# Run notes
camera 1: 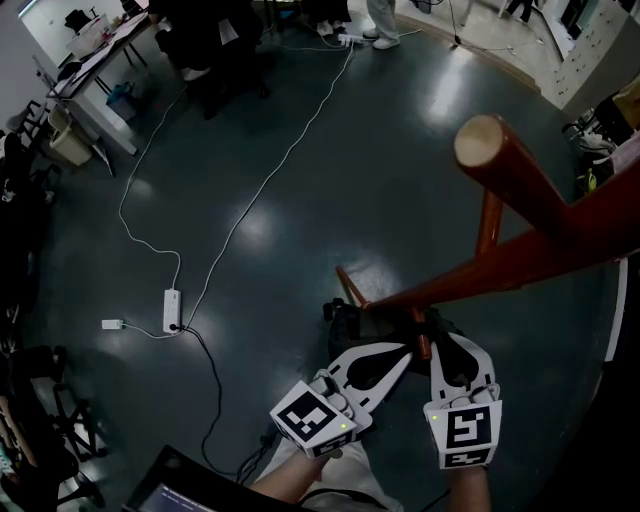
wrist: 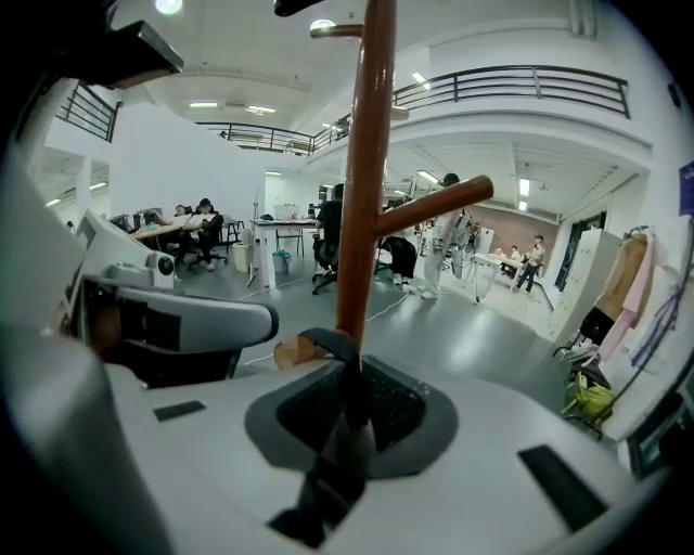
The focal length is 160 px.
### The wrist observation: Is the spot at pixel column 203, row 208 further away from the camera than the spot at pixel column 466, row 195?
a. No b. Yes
b.

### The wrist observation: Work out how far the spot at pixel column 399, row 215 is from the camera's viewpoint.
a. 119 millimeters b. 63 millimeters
a.

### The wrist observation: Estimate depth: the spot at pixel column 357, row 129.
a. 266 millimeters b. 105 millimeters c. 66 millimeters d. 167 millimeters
b.

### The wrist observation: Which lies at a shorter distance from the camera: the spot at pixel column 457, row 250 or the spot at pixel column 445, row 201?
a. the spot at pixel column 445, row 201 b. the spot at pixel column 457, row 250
a.

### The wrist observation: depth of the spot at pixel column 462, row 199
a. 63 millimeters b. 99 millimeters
b.

